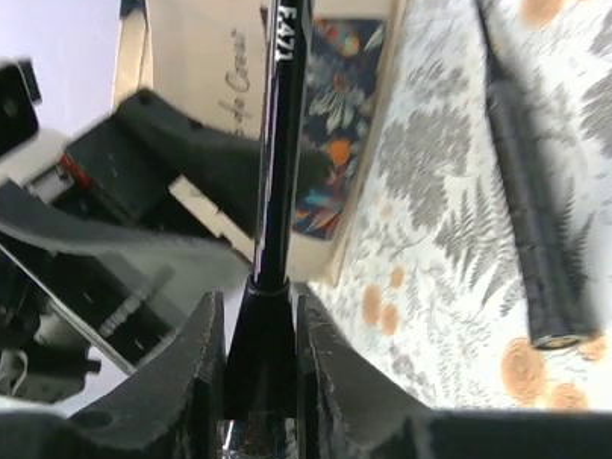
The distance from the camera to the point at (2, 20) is 26 inches.
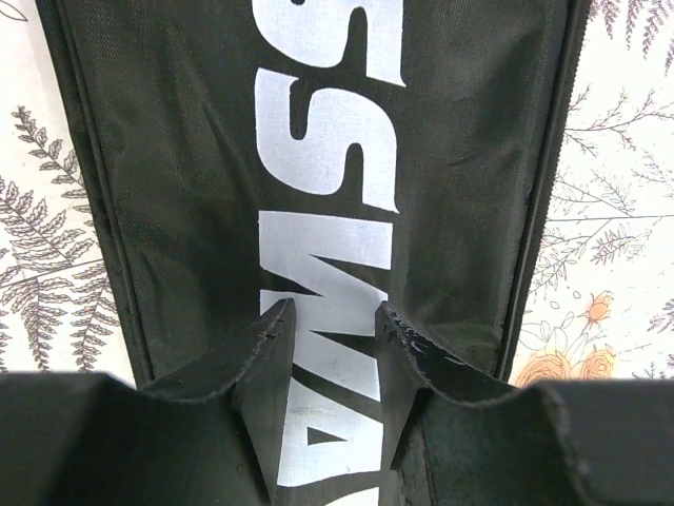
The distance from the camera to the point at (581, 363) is 9 inches.
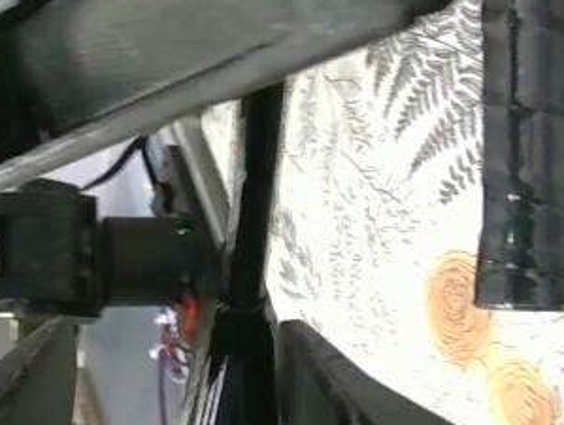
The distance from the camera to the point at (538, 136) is 8 inches.
